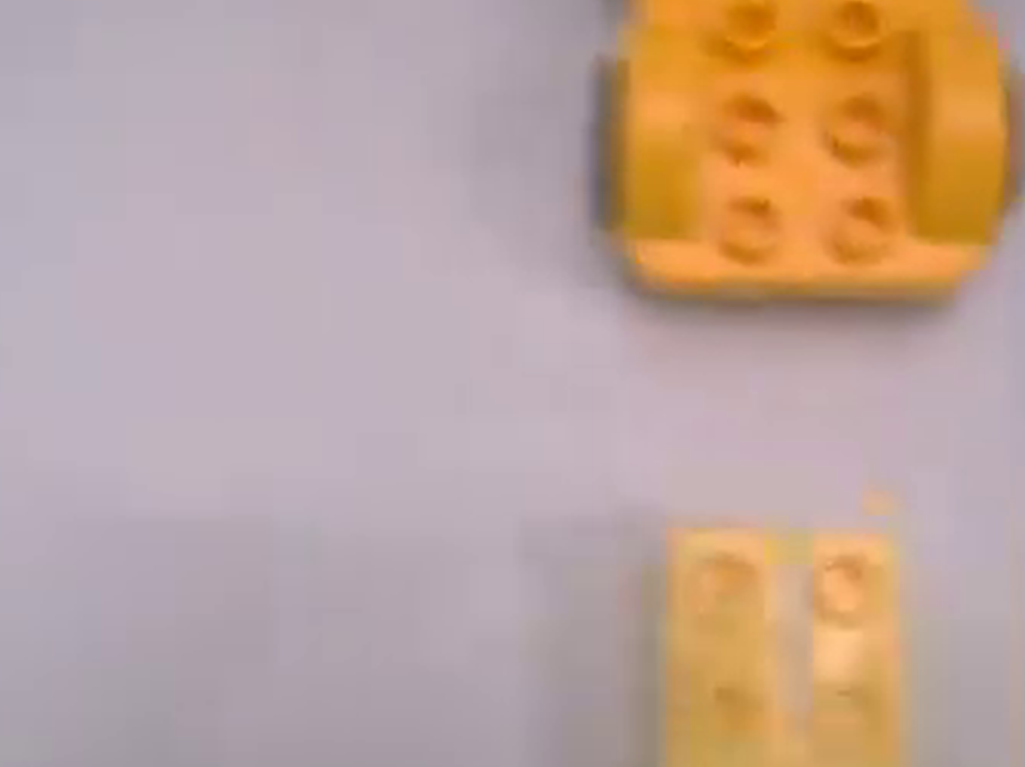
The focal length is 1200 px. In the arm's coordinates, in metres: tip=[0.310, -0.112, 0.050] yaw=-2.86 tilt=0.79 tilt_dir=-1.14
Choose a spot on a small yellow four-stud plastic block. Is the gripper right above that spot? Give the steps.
Small yellow four-stud plastic block: at (781, 645)
Where the gripper would land: (639, 699)
Offset right in the picture ≈ 0.020 m
Offset up in the picture ≈ 0.008 m
Picture right, in the arm's axes = (cos(yaw), sin(yaw)) = (cos(-2.86), sin(-2.86)) = (-0.961, -0.278)
Picture up, in the arm's axes = (-sin(yaw), cos(yaw)) = (0.278, -0.961)
Move = offset right × picture right + offset up × picture up = 0.020 × (-0.961, -0.278) + 0.008 × (0.278, -0.961) = (-0.017, -0.013) m
New position = tip + move = (0.310, -0.112) + (-0.017, -0.013) = (0.293, -0.125) m
Distance to move = √((-0.017)² + (-0.013)²) = 0.021 m
Lined up (within 0.02 m)? 0.021 ≥ 0.02, so no
